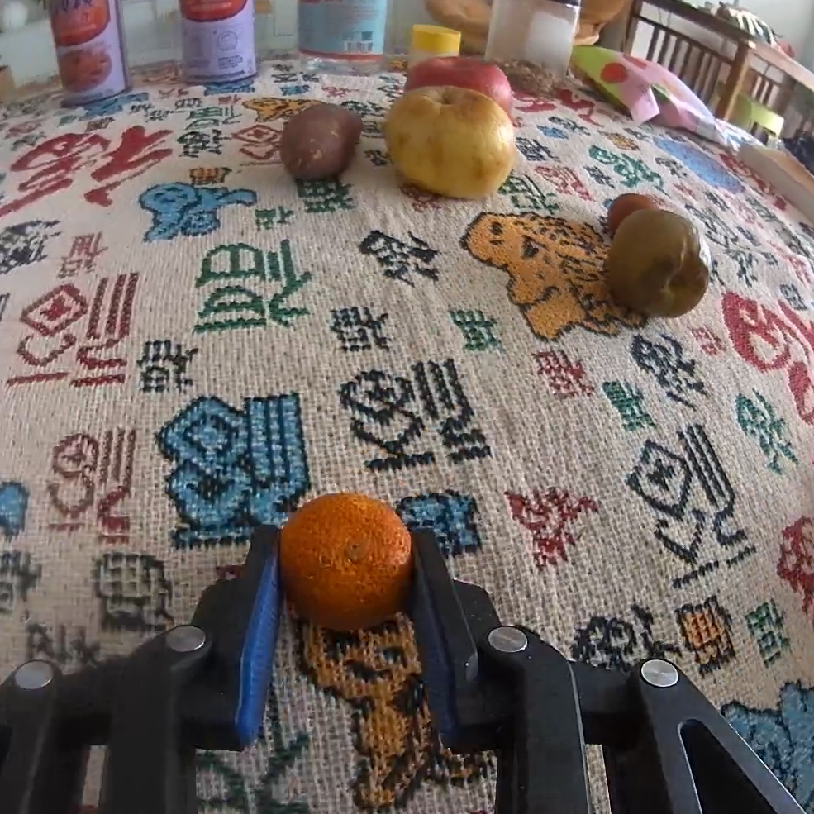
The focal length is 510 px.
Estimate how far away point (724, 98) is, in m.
1.20
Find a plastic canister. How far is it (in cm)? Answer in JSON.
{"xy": [535, 30], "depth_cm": 34.5}
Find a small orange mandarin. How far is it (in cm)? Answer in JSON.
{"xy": [346, 557], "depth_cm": 10.1}
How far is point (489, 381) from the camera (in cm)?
16.6
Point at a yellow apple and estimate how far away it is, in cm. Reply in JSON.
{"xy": [449, 142], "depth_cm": 20.5}
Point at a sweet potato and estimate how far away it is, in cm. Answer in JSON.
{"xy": [320, 140], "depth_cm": 21.3}
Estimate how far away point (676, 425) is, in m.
0.16
